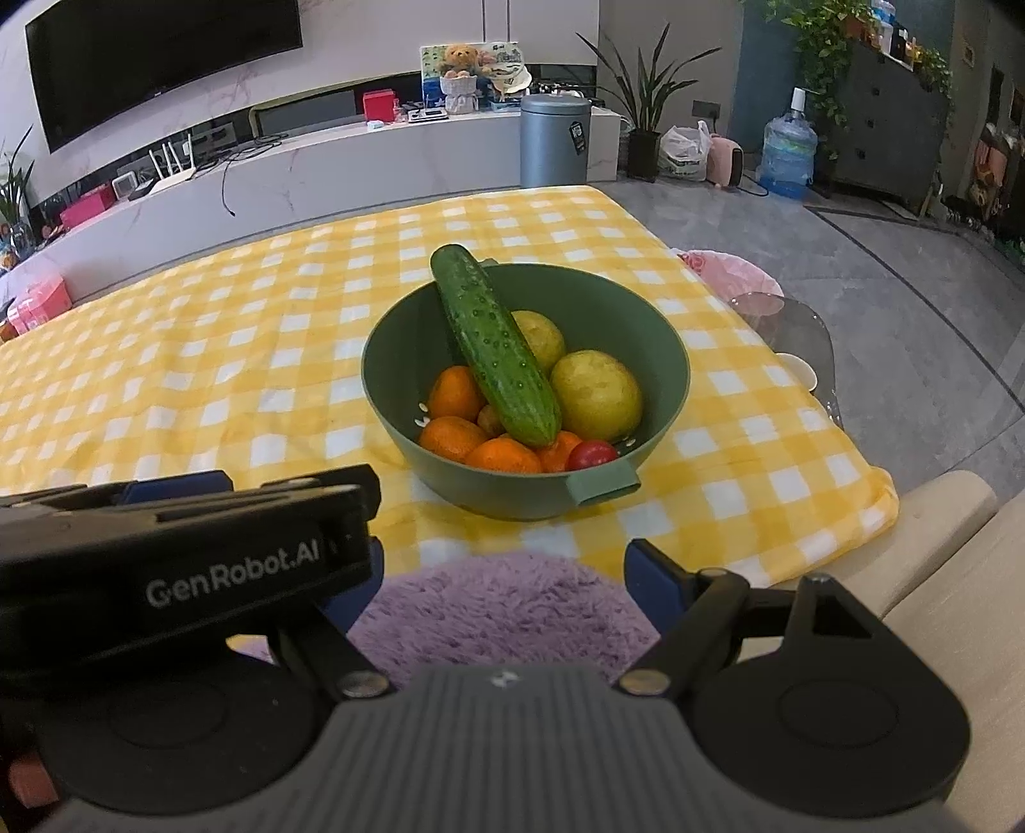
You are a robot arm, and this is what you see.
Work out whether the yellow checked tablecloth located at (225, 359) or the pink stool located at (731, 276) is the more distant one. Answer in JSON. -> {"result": "pink stool"}
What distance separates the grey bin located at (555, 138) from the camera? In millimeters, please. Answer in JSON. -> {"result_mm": 1398}
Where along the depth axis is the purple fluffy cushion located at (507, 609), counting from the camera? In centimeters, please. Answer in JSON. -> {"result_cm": 16.5}
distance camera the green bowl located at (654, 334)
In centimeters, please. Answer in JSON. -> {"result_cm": 30.8}
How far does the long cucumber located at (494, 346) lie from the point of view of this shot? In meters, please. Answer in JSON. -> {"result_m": 0.278}
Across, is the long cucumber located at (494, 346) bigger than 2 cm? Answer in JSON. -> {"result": true}
